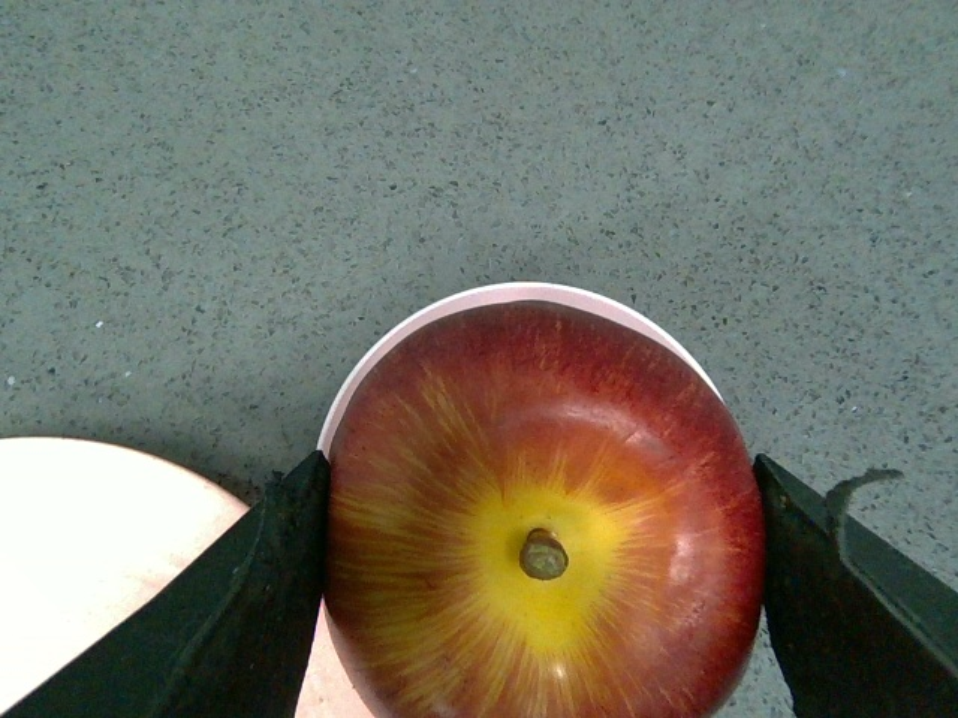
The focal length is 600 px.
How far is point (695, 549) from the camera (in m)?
0.08
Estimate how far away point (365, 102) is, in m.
0.26
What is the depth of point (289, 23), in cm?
27.1
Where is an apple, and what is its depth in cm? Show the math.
Pixel: (547, 534)
Edge pixels: (330, 509), (759, 509)
Size in the image = 759 − 330 = 429 px
True size ≈ 6.4 cm
Distance from the camera = focal length × true size ÷ size in the image = 600 × 6.4 ÷ 429 = 9.0 cm
